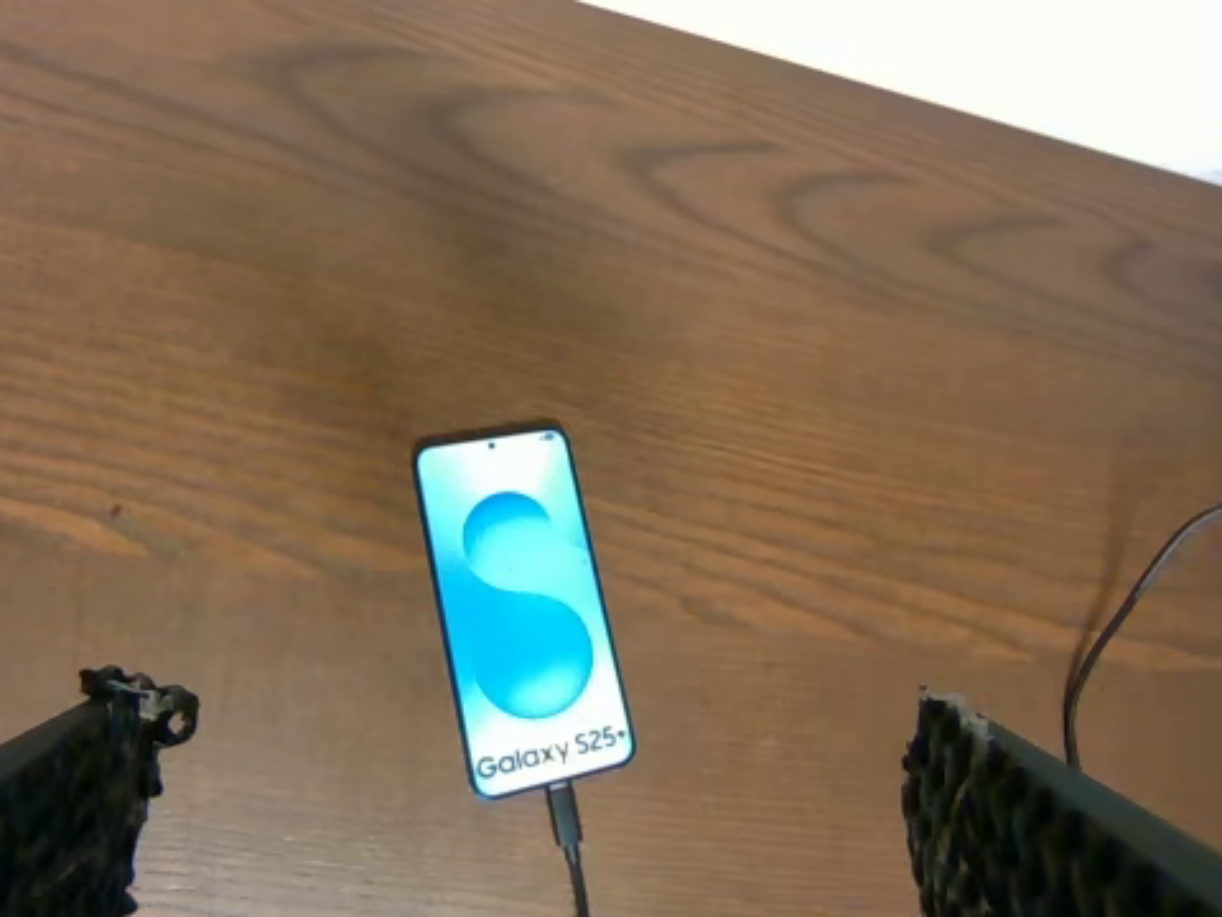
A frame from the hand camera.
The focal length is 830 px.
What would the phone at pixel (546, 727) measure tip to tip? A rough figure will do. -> 16 centimeters
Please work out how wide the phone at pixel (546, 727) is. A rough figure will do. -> 7 centimeters
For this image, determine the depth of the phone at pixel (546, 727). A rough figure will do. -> 36 centimeters
